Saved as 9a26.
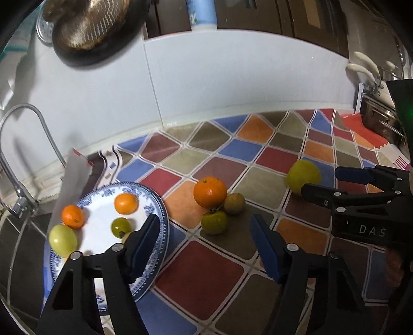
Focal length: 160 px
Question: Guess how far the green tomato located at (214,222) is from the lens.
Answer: 0.164 m

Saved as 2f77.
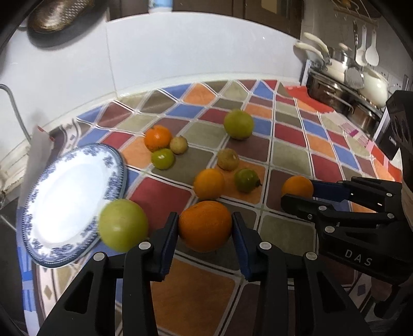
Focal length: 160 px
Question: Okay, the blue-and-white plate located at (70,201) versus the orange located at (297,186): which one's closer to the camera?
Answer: the orange

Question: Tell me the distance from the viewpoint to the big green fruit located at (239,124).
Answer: 0.230 m

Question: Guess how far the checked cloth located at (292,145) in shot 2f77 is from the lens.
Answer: 0.258 m

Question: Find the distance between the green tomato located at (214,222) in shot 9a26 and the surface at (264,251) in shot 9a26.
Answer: 0.086 m

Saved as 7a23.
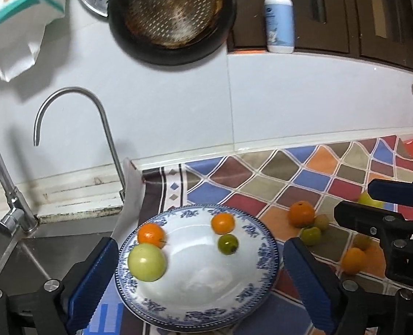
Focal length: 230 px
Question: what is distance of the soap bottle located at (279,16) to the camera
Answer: 0.368 m

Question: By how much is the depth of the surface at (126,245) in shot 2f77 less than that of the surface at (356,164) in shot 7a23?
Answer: 0.356 m

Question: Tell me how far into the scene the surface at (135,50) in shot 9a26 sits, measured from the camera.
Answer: 0.221 m

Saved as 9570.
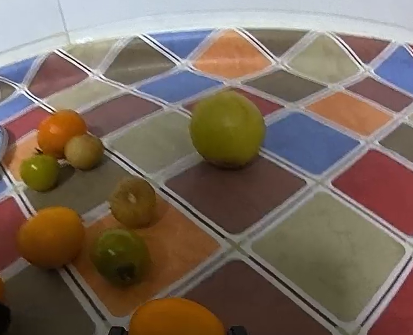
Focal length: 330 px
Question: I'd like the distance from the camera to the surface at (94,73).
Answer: 0.396 m

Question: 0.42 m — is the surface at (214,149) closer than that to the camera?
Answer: yes

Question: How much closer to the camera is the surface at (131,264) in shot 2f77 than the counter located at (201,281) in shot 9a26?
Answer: 0.074 m

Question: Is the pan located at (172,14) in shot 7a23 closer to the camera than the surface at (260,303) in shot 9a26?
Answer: no

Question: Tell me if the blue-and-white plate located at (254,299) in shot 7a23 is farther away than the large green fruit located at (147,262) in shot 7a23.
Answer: no

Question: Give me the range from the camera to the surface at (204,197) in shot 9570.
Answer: 0.207 m

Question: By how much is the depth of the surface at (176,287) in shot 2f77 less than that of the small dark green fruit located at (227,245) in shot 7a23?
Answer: 0.167 m

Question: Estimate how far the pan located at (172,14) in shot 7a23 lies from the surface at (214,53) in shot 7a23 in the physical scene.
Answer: 0.115 m

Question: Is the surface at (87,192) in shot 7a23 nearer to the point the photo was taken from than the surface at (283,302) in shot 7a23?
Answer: no

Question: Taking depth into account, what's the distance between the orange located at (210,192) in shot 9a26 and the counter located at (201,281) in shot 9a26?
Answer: 0.102 m

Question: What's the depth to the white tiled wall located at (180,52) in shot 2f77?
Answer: 0.306 m

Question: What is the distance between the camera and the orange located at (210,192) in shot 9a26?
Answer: 0.187 m

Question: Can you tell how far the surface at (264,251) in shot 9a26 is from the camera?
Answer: 0.082 m

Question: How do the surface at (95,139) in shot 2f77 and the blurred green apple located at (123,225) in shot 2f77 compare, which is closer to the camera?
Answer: the blurred green apple located at (123,225) in shot 2f77

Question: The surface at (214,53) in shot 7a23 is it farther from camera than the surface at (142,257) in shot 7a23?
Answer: yes

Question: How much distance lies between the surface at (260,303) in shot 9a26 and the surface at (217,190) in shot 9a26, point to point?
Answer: 0.136 m

